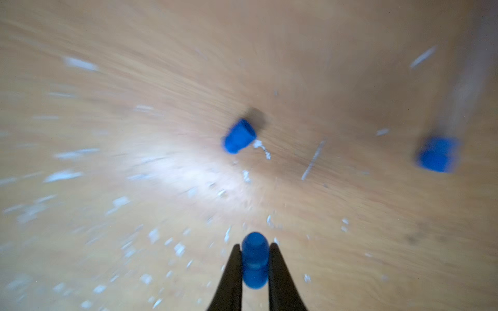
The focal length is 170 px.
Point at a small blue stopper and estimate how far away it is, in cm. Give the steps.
Position in the image: (438, 156)
Opposite edges: (435, 171), (441, 137)
Size in pixels = sqrt((441 - 435)^2 + (171 - 137)^2) = 35 px
Real size ≈ 2.2 cm
Depth = focal length * real size / size in pixels = 170 * 2.2 / 35 = 10.7 cm
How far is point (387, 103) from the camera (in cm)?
11.4
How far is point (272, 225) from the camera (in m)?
0.144
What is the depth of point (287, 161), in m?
0.126
